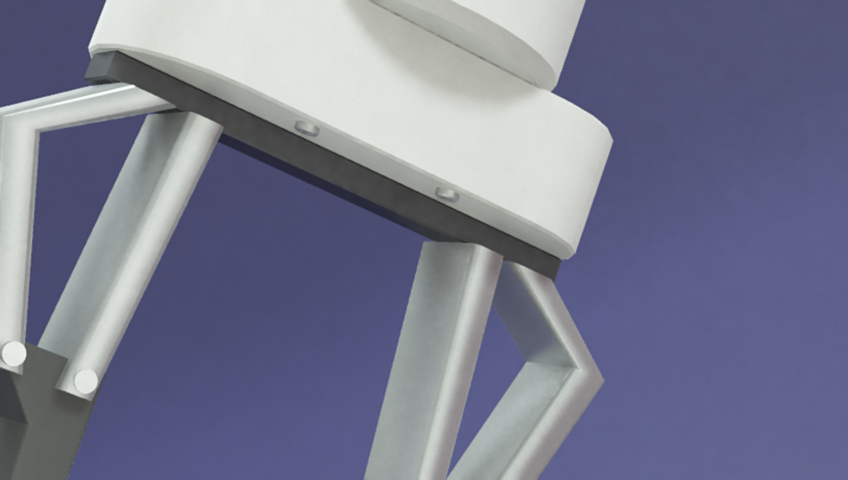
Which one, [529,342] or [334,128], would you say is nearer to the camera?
[334,128]

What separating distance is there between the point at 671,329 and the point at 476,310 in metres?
1.185

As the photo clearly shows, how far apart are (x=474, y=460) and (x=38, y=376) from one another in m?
0.105

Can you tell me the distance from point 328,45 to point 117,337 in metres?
0.068

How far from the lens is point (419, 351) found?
1.497 ft

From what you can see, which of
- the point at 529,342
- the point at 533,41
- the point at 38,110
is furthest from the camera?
the point at 529,342

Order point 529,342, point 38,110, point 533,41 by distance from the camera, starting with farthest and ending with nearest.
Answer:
point 529,342 → point 533,41 → point 38,110

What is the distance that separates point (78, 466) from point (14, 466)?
1.186 m

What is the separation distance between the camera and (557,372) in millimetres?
467

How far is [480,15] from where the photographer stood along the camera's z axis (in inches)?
16.48

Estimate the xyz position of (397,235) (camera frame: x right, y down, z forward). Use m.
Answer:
(-0.020, -0.003, 1.658)

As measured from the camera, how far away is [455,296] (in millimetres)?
450

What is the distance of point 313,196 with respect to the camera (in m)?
1.674

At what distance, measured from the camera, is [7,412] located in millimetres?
412

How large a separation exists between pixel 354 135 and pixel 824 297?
1253 millimetres

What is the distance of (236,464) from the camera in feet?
5.155

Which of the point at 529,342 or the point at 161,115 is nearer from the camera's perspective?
the point at 161,115

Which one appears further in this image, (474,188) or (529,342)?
(529,342)

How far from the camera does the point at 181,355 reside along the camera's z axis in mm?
1612

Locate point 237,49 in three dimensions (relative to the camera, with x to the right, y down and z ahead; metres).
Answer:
(-0.035, -0.036, 0.409)

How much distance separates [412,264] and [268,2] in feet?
4.057

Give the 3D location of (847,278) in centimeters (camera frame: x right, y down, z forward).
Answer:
(31.8, 2.9, 164.0)

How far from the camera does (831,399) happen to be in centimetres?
159.4
